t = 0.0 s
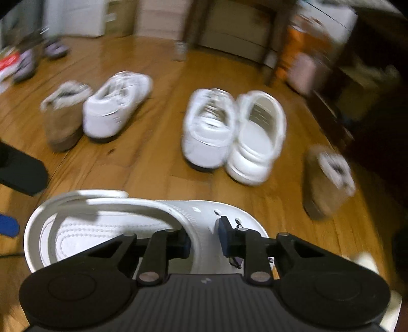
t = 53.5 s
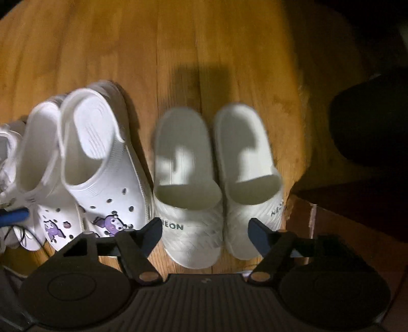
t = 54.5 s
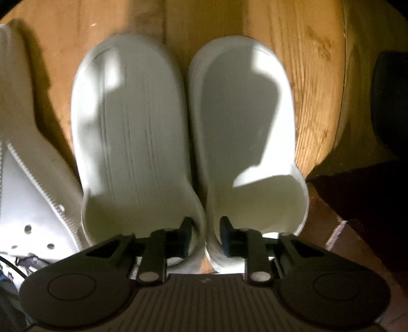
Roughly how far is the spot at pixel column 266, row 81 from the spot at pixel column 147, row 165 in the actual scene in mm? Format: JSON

{"answer_mm": 101}

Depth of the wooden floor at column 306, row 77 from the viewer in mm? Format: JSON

{"answer_mm": 151}

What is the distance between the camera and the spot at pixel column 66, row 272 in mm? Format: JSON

{"answer_mm": 46}

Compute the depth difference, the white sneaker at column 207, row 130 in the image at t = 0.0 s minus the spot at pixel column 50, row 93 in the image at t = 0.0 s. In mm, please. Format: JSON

{"answer_mm": -81}

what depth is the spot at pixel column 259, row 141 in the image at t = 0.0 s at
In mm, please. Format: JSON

{"answer_mm": 357}

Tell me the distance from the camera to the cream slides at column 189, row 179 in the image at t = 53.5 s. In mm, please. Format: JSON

{"answer_mm": 265}

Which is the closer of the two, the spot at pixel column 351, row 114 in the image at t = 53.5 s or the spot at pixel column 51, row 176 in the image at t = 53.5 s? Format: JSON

{"answer": "spot at pixel column 51, row 176 in the image at t = 53.5 s"}

